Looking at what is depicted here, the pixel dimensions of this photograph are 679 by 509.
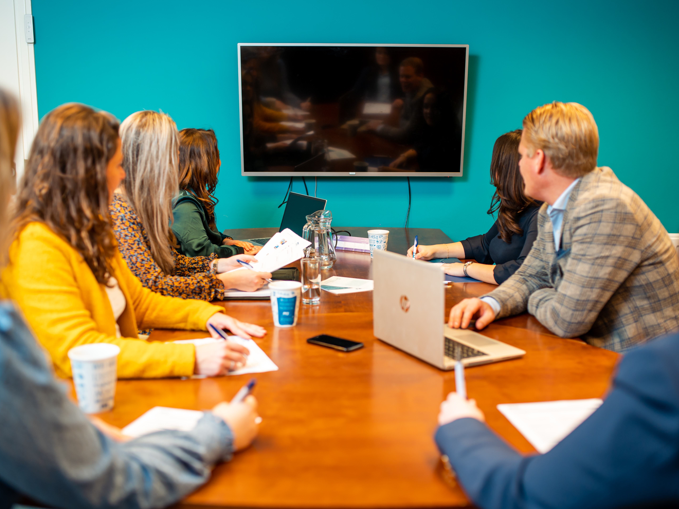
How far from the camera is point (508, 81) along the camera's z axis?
145 inches

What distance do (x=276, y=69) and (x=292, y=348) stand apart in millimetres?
2728

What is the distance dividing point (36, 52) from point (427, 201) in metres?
2.84

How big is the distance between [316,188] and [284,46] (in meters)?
0.98

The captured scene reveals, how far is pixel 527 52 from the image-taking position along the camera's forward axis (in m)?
3.66

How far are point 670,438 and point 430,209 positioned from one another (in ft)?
11.1

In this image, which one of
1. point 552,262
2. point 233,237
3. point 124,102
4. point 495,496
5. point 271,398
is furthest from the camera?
point 124,102

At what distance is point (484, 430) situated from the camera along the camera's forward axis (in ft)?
2.68

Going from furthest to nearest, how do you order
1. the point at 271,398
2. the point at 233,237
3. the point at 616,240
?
the point at 233,237 → the point at 616,240 → the point at 271,398

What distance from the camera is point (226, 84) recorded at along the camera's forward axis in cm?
368

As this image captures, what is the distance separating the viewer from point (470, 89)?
12.2 feet

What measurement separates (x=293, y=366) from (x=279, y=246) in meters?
1.01

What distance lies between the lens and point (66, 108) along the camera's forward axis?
1.17m

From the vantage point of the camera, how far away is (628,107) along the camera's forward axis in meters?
3.75

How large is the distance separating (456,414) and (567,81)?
11.4 feet

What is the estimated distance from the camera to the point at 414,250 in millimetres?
2319

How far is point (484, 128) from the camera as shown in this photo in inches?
148

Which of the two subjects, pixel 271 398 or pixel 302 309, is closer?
pixel 271 398

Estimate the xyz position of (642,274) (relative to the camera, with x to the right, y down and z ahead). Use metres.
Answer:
(0.83, 0.06, 1.47)

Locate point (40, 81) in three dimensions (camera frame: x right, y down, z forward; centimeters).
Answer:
(-201, -117, 364)

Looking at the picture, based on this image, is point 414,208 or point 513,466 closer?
point 513,466

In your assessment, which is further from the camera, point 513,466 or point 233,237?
point 233,237

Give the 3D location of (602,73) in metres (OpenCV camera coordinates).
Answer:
(1.82, -1.26, 3.70)
